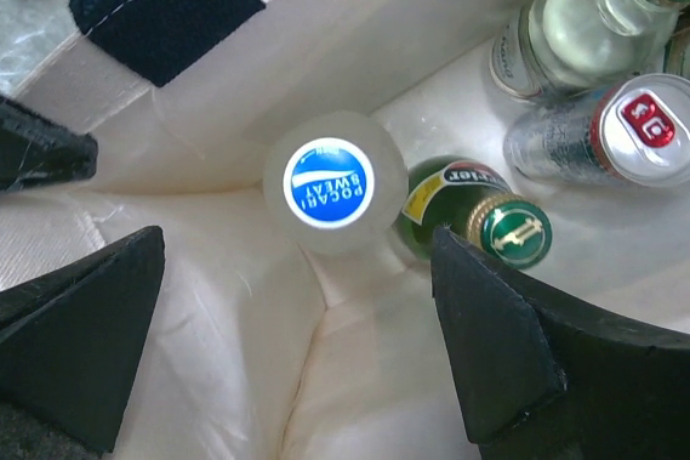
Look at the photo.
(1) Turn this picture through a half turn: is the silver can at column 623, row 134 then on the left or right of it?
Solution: left
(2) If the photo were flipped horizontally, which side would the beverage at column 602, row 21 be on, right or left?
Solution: left
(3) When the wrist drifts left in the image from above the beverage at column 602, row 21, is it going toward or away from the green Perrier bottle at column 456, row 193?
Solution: toward
